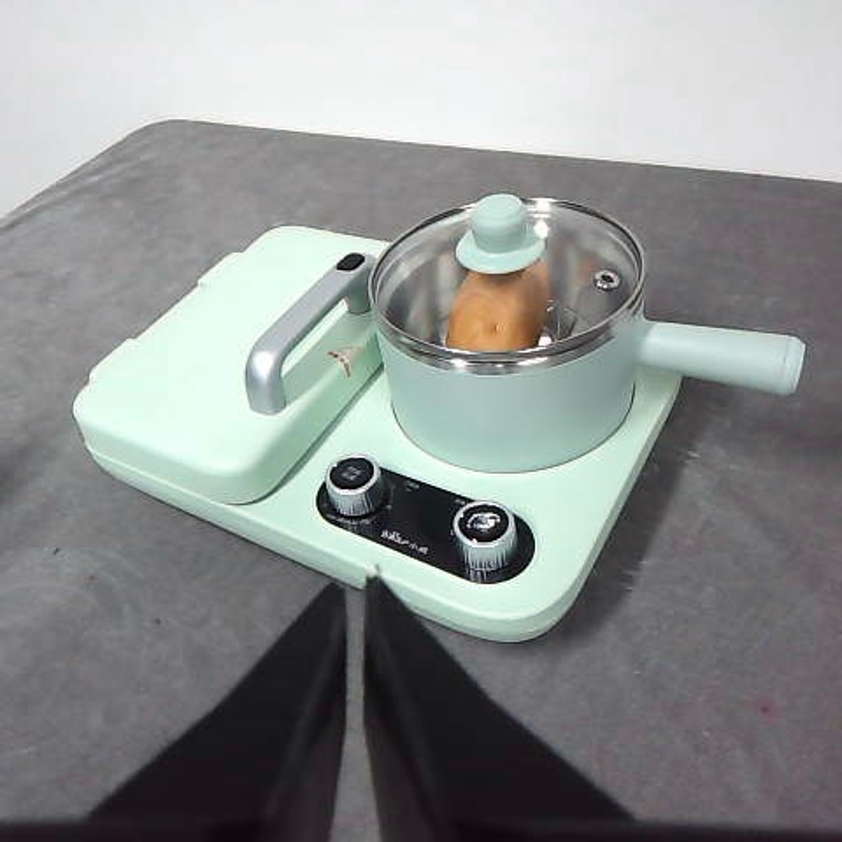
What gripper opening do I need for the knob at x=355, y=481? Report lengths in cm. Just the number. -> 3.2
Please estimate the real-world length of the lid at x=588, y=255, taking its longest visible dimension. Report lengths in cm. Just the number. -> 15.2
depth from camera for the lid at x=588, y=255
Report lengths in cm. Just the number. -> 46.7
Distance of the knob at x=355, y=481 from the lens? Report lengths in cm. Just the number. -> 45.7
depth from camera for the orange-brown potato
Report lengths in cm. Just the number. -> 44.9
